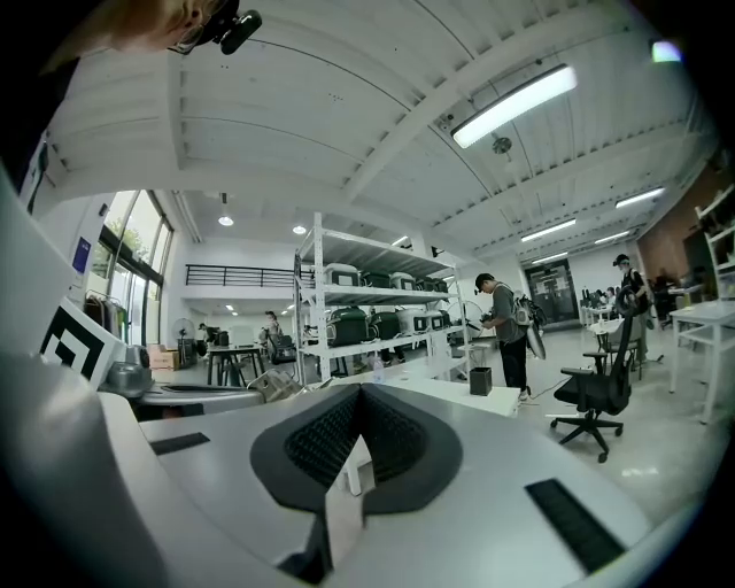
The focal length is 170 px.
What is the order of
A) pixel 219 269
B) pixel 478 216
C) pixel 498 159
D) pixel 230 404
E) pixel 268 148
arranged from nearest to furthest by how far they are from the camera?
pixel 230 404, pixel 268 148, pixel 498 159, pixel 478 216, pixel 219 269

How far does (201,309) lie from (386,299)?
6.907 m

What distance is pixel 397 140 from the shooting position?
117.8cm

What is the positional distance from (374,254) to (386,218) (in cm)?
96.4

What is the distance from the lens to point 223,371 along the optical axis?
1805 millimetres

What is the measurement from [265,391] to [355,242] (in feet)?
4.214

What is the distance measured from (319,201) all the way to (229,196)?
3.700 metres

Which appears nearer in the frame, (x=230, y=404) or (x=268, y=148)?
(x=230, y=404)

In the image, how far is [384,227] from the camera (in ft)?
7.899

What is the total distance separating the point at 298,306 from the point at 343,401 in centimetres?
149.9

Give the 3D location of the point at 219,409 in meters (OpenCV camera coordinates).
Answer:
(-0.107, 0.083, 0.095)

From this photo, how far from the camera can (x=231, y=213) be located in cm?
401.4

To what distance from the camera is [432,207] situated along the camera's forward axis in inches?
92.57

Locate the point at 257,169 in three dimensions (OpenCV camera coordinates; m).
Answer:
(-1.090, -1.341, 1.390)

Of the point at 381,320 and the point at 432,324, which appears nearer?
the point at 381,320

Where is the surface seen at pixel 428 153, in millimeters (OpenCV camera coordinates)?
(680, -1501, 1420)

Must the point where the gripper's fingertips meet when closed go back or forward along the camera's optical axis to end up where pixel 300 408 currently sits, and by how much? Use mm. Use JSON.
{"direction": "back", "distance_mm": 34}

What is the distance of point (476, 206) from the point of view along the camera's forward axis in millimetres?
2244

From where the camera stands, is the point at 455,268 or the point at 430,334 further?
the point at 455,268

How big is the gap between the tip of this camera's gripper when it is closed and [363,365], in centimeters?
346.0

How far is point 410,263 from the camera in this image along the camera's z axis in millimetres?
1945

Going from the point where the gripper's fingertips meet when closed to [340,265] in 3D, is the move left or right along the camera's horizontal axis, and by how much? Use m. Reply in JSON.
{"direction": "left", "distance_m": 0.167}

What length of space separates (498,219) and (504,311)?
2192mm

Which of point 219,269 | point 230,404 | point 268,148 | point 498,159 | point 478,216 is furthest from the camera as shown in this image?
point 219,269

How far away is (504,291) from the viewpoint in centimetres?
157.2

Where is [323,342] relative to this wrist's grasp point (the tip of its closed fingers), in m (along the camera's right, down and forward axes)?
(-0.225, 0.206, 0.875)

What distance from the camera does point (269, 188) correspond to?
1468 millimetres
